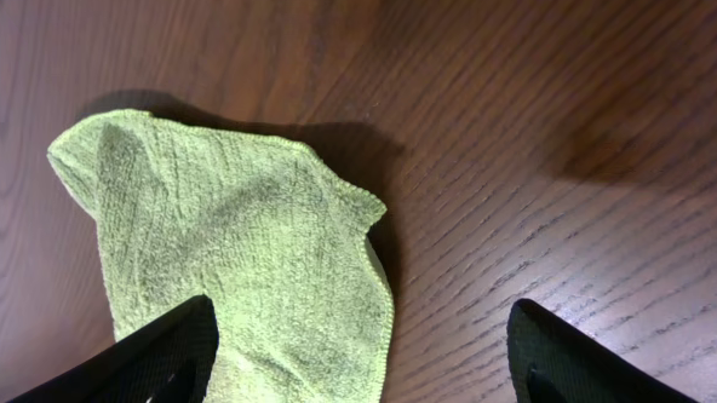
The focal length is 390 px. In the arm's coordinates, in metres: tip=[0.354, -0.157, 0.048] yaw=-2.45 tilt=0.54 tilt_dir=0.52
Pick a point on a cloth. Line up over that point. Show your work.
Cloth: at (234, 223)
Going straight down, the gripper lands at: (443, 231)
Offset right in the image ≈ -0.101 m
Offset up in the image ≈ -0.018 m (measured in the arm's xy plane; from this camera angle, the point appears above the landing spot)
Image right, in the arm's axes = (cos(yaw), sin(yaw)) = (cos(-2.45), sin(-2.45)) = (-0.770, -0.638)
Image up, in the arm's axes = (-sin(yaw), cos(yaw)) = (0.638, -0.770)
Move = offset right * image right + offset up * image up = -0.101 * (-0.770, -0.638) + (-0.018) * (0.638, -0.770) = (0.066, 0.078) m
New position = tip + move = (0.354, -0.157) + (0.066, 0.078) = (0.420, -0.079) m
Distance to move = sqrt(0.066^2 + 0.078^2) = 0.102 m
Already lined up (within 0.02 m)? 0.102 >= 0.02, so no
